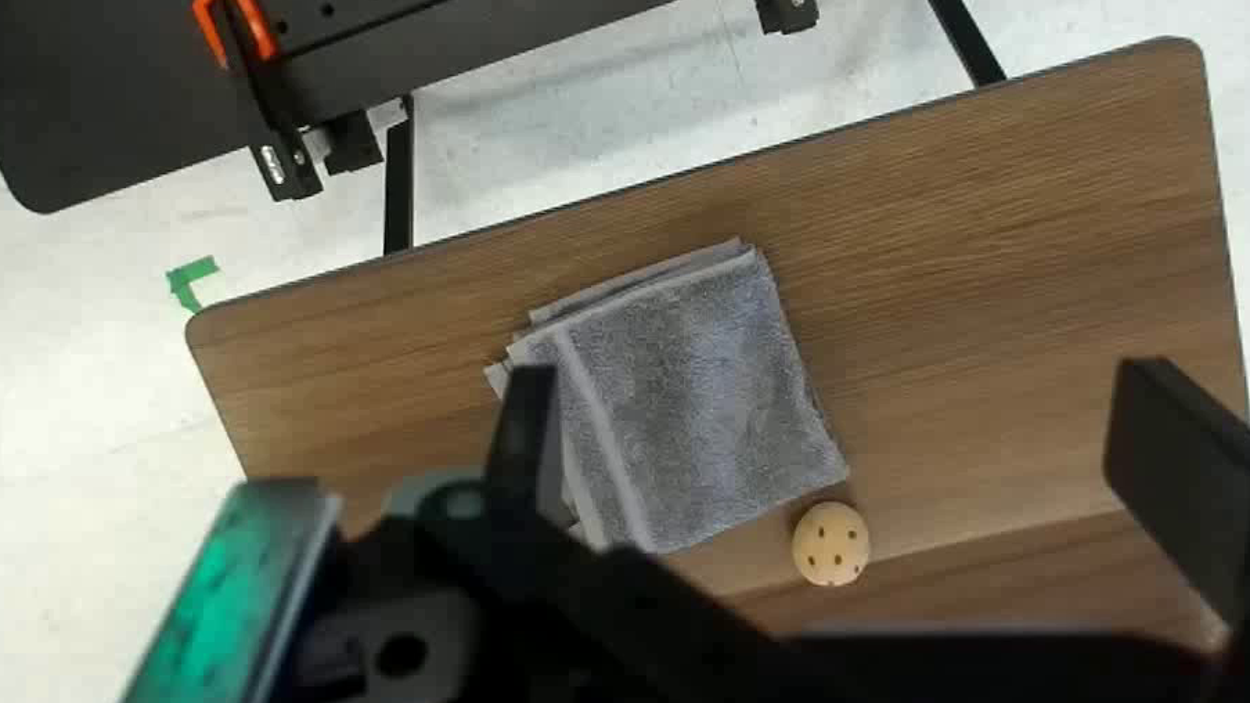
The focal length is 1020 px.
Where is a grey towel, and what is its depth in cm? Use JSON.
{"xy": [696, 435], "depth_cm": 63.5}
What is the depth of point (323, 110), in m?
0.538
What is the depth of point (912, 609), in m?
0.684
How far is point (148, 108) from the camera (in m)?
0.542
